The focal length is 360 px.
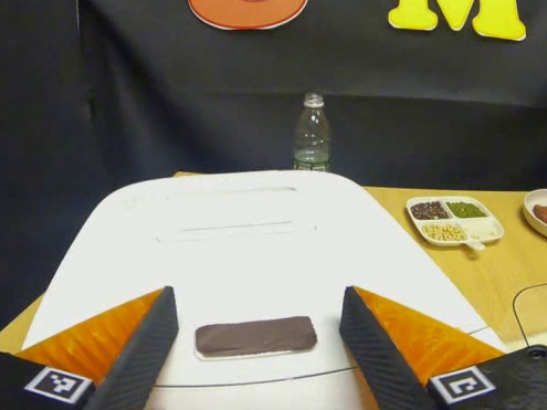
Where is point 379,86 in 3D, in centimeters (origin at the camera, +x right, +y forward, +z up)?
(22.2, 66.6, 27.1)

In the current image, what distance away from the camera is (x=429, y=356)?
99 millimetres

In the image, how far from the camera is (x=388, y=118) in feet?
2.29

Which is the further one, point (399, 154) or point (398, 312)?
point (399, 154)

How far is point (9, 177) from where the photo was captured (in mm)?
583

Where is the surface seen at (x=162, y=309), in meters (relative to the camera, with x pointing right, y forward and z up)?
(-0.046, 0.140, -0.052)

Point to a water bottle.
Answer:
(313, 133)

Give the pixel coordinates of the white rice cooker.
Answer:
[240, 256]

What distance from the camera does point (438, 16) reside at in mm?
572

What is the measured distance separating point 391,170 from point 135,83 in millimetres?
629

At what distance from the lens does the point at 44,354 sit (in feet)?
0.29

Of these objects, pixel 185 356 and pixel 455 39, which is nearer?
pixel 185 356

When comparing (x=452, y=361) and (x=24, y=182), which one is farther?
(x=24, y=182)

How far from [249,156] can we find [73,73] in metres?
0.46

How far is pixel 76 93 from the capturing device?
2.212ft

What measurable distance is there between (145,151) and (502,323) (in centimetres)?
80.4

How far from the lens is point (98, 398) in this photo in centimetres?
7.3

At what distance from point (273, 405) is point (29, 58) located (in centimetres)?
77.5

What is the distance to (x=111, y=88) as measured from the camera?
28.62 inches

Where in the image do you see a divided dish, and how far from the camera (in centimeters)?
(454, 220), 52.6 centimeters
